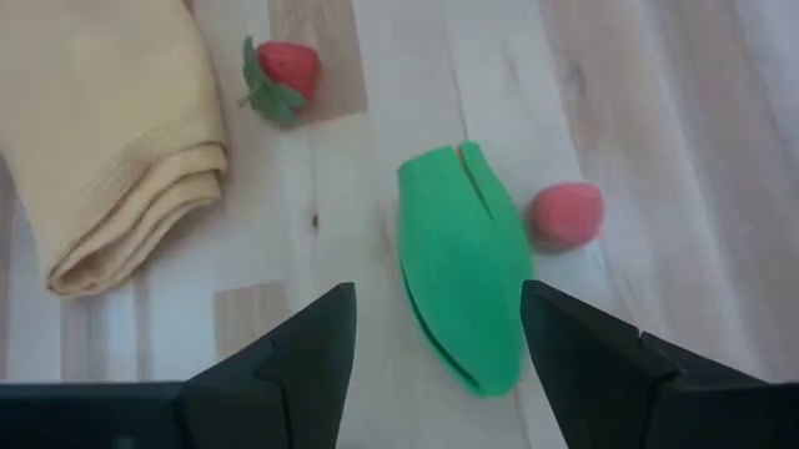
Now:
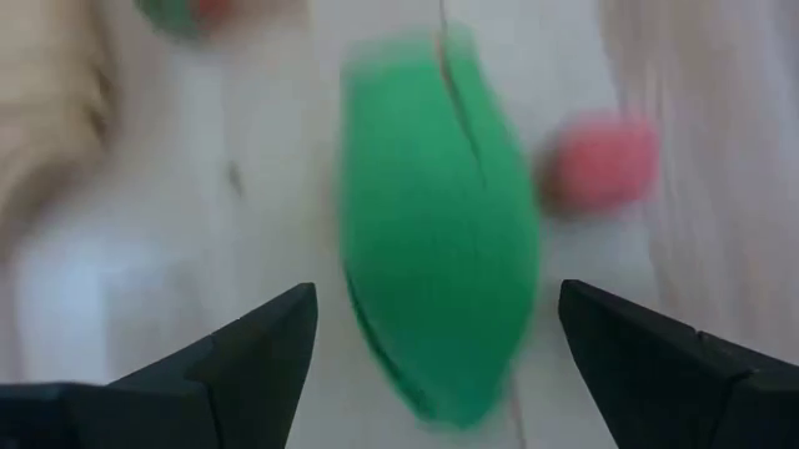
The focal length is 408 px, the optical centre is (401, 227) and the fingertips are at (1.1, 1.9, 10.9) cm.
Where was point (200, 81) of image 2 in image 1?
[294, 154]
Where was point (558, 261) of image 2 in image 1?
[541, 275]
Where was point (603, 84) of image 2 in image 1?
[571, 160]
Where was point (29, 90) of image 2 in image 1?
[188, 165]
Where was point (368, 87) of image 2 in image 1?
[414, 176]
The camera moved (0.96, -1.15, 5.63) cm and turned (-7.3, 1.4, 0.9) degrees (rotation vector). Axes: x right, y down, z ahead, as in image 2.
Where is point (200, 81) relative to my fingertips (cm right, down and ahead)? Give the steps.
In image 1: (294, 154)
Lens distortion: small
Corrected for the turn = (294, 154) rotated by (7.3, -1.4, -0.9) degrees = (278, 100)
Shift in x = 278 - 200 = 78 px
Pixels from centre = 278 - 401 = -123 px
Depth = (focal length * move right - pixels from centre * move ahead) / shift = (408 * 0.96 - (-123) * 5.63) / 78 = (391.68 - (-692.49)) / 78 = 1084.17 / 78 = 13.9 cm
Right of the camera = (x - centre x) * depth / focal length = (200 - 401) * 13.9 / 408 = -6.8 cm
Down from the camera = (y - centre y) * depth / focal length = (81 - 227) * 13.9 / 408 = -5.0 cm
From the fingertips = (right, down, depth) - fingertips = (-6.8, -5.0, 13.9) - (1.1, 1.9, 10.9) = (-7.9, -6.9, 3.0) cm
Would closing now pinch that exact spot? no
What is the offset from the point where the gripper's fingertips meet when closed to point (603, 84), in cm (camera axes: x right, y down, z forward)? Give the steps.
In image 1: (571, 160)
Lens distortion: small
Corrected for the turn = (571, 160) rotated by (7.3, -1.4, -0.9) degrees = (563, 103)
Shift in x = 563 - 603 = -40 px
Pixels from centre = 563 - 401 = 162 px
Depth = (focal length * move right - pixels from centre * move ahead) / shift = (408 * 0.96 - 162 * 5.63) / (-40) = (391.68 - 912.06) / (-40) = -520.38 / (-40) = 13.0 cm
Right of the camera = (x - centre x) * depth / focal length = (603 - 401) * 13.0 / 408 = 6.4 cm
Down from the camera = (y - centre y) * depth / focal length = (84 - 227) * 13.0 / 408 = -4.6 cm
From the fingertips = (right, down, depth) - fingertips = (6.4, -4.6, 13.0) - (1.1, 1.9, 10.9) = (5.3, -6.5, 2.1) cm
Would closing now pinch that exact spot? no
